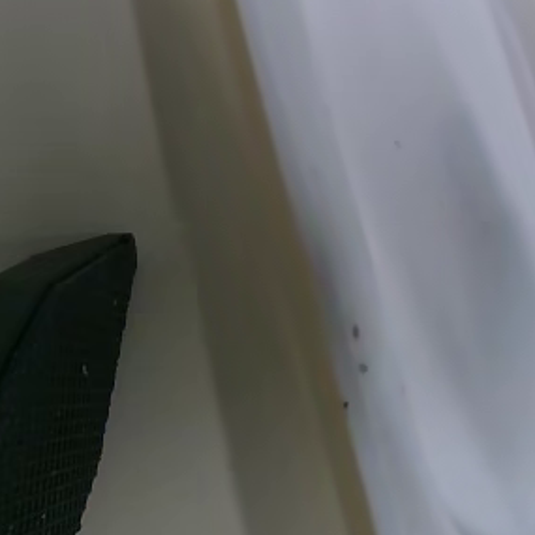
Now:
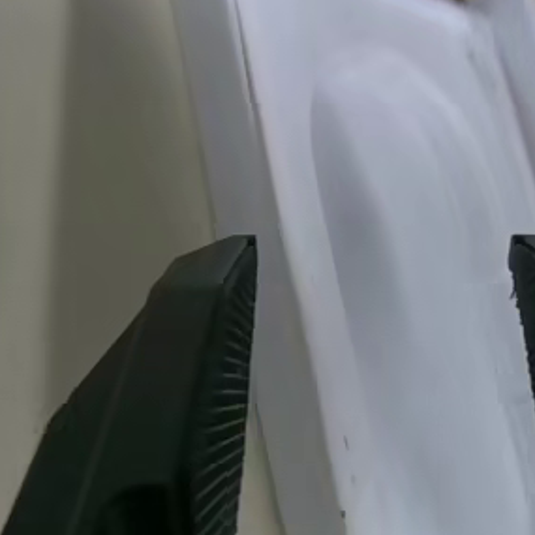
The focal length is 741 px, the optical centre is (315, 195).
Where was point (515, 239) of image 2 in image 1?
on the gripper
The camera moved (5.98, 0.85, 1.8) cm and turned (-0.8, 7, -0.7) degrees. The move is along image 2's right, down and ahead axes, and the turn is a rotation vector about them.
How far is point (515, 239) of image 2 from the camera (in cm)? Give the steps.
In image 1: it moves with the camera, so can't triangulate
Depth by eye ≈ 11.0 cm
